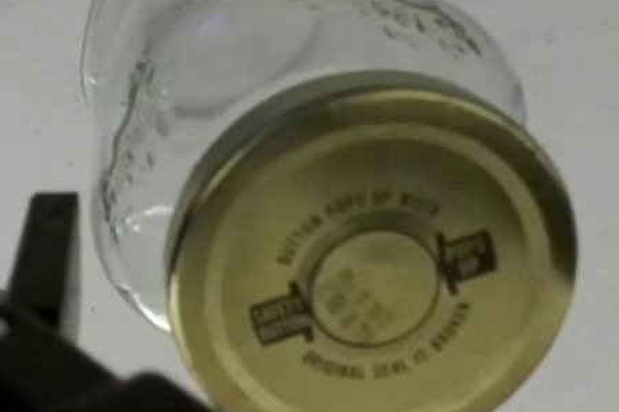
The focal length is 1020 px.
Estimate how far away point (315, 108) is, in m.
0.157
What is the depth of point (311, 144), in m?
0.157
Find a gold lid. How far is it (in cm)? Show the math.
Position in the image: (375, 226)
Edges: (170, 271), (575, 254)
Span in the image = √((575 - 170)² + (271 - 254)²) = 405 px
Actual span ≈ 6.6 cm
Distance = focal length × actual span / span in the image = 1020 × 6.6 / 405 = 16.6 cm
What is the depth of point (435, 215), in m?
0.162
